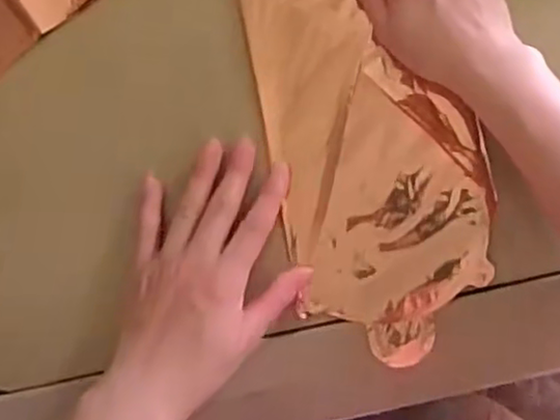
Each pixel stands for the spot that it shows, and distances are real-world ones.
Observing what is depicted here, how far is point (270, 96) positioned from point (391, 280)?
14.1 centimetres

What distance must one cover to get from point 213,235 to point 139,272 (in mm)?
48

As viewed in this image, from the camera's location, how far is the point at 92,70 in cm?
45.8

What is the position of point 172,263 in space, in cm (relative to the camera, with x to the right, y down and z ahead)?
(-6.0, 3.0, 43.0)

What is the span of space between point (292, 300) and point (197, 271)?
0.196 feet

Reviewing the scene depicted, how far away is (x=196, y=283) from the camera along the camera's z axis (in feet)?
1.380

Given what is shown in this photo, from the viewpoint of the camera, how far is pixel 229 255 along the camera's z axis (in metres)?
0.427

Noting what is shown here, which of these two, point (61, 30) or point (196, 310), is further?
point (61, 30)

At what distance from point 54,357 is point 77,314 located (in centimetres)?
2.8

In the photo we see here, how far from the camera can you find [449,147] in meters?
0.424

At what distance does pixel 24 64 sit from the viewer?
46.7 cm

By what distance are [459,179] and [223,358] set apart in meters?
0.176

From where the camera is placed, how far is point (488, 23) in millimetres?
386

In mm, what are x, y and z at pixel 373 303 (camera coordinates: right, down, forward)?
(60, 58, 437)

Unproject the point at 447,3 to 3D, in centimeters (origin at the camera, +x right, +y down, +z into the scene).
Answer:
(9.9, -12.3, 38.6)

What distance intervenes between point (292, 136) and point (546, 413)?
0.296 meters

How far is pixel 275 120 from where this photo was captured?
1.458 ft

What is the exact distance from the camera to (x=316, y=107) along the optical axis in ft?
1.452

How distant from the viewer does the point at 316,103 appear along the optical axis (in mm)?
442
